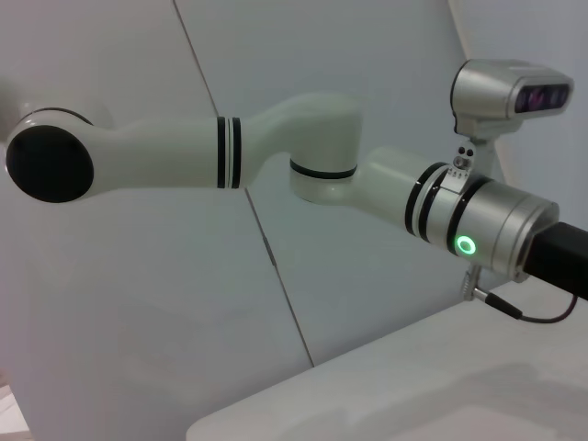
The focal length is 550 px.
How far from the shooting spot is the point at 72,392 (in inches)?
29.62

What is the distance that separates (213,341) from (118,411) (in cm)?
15.8

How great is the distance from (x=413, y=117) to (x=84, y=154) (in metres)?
0.530

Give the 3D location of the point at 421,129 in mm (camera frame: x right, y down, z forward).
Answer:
(178, -137, 821)

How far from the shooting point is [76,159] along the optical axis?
409 mm

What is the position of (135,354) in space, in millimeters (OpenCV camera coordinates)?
(-225, 181, 765)

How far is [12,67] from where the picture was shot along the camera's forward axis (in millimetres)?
686

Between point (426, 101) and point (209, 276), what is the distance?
0.404 meters

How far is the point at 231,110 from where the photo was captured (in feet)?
2.478

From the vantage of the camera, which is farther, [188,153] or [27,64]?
[27,64]

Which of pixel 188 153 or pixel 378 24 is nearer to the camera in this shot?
pixel 188 153

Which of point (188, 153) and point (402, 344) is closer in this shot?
point (188, 153)

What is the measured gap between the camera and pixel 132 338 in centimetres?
76.1

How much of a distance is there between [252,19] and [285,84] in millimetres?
94

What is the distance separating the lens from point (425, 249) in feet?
2.784

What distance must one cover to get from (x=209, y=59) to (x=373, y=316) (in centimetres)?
43.8

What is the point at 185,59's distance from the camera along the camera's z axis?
732 mm

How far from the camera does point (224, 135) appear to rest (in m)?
0.445

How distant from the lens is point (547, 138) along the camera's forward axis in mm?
767

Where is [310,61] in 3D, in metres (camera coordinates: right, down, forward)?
(0.015, -0.222, 0.772)

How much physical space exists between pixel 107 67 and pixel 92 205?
0.581 ft
